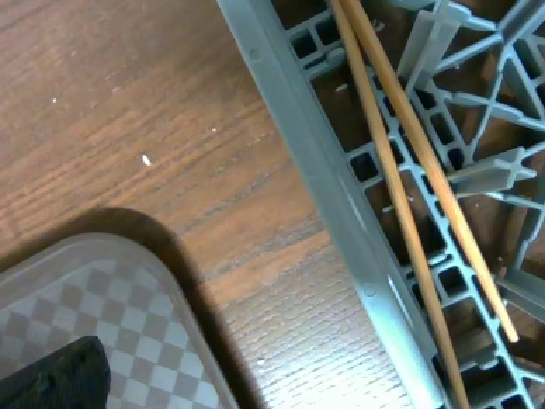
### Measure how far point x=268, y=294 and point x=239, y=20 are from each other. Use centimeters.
14.5 centimeters.

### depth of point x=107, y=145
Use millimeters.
261 millimeters.

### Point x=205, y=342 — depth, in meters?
0.245 meters.

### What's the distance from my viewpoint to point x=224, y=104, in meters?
0.248 meters.

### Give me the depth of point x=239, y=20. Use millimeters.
144 millimeters.

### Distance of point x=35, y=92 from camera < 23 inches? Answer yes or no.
Yes.

